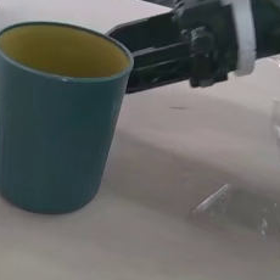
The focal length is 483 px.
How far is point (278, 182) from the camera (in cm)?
36.1
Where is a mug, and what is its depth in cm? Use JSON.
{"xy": [56, 118], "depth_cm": 25.0}
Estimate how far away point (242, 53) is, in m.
0.30
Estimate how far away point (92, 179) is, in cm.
28.9
